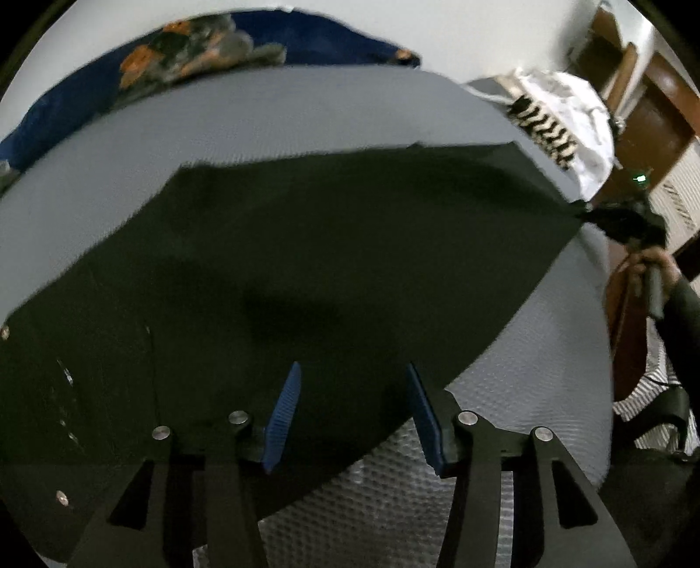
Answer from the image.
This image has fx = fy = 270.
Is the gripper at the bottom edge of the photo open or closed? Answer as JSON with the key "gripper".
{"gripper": "open"}

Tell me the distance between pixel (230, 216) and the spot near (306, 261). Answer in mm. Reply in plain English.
Best guess: 63 mm.

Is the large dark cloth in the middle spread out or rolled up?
spread out

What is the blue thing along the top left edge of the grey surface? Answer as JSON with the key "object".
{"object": "dark blue cloth with an orange and grey floral pattern"}

